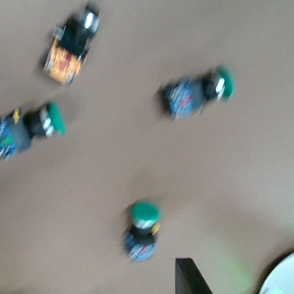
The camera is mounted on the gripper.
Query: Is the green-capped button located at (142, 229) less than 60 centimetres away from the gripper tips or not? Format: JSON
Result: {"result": true}
